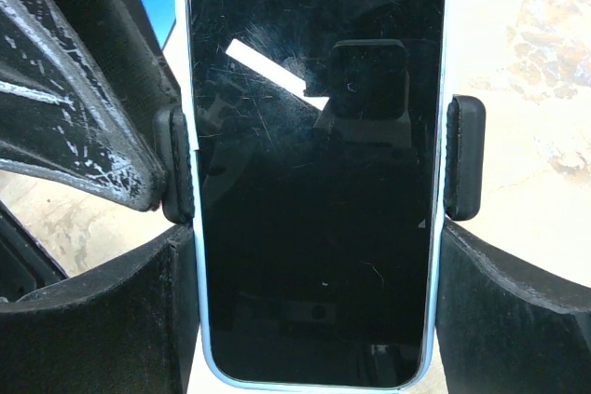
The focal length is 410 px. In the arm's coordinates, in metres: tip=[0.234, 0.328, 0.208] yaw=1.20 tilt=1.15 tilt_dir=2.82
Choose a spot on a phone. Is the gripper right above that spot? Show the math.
Phone: at (316, 115)
Spot straight below the gripper: (318, 218)
Offset right in the picture ≈ 0.005 m
Offset up in the picture ≈ 0.023 m
Picture right, in the arm's axes = (cos(yaw), sin(yaw)) = (cos(1.20), sin(1.20)) = (0.362, 0.932)
Picture up, in the arm's axes = (-sin(yaw), cos(yaw)) = (-0.932, 0.362)
Move = offset right × picture right + offset up × picture up = 0.005 × (0.362, 0.932) + 0.023 × (-0.932, 0.362) = (-0.020, 0.013) m
Target = tip + move = (0.234, 0.328) + (-0.020, 0.013) = (0.214, 0.341) m
Distance to move = √((-0.020)² + 0.013²) = 0.024 m
Lined up (within 0.02 m)? 0.024 ≥ 0.02, so no
